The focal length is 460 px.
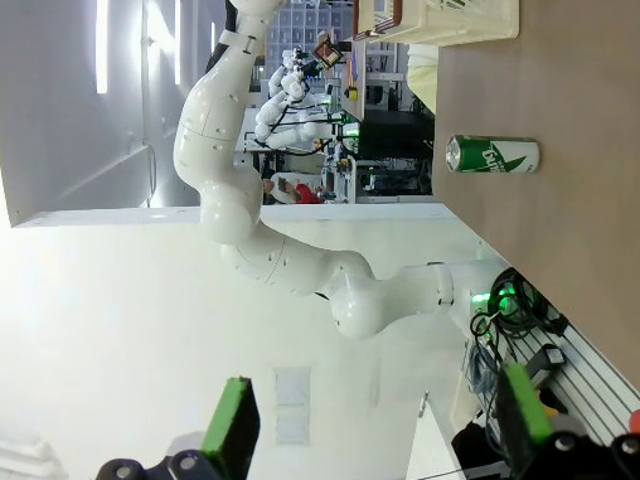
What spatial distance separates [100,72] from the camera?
270.8cm

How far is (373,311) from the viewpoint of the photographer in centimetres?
86.7

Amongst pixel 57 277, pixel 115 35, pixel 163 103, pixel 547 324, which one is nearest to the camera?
pixel 547 324

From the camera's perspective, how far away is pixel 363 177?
132.45 inches

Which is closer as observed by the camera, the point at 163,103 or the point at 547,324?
the point at 547,324

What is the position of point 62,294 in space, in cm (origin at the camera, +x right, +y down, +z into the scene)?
(-119.2, 25.0, 187.5)

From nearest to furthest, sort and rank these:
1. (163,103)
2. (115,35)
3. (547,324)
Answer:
(547,324), (115,35), (163,103)

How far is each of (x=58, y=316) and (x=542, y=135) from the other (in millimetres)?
2116

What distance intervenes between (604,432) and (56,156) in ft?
8.561

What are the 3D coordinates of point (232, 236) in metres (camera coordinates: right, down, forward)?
(-0.158, -0.007, 0.812)

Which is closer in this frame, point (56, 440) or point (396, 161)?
point (56, 440)

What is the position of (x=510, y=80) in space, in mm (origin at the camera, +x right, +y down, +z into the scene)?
(291, -247, 631)

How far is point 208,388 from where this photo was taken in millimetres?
2093

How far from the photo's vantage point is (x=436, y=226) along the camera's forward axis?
1905 millimetres

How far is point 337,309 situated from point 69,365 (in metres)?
1.773

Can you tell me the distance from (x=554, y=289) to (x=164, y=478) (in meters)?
0.567

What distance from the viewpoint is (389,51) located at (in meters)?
3.263

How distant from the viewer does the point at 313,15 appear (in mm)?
5400

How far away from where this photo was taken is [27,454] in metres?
2.160

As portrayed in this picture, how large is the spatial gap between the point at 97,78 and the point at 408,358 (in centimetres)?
259.0

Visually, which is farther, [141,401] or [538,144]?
[141,401]

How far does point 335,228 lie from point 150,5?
2.971m

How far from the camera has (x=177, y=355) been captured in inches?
79.48
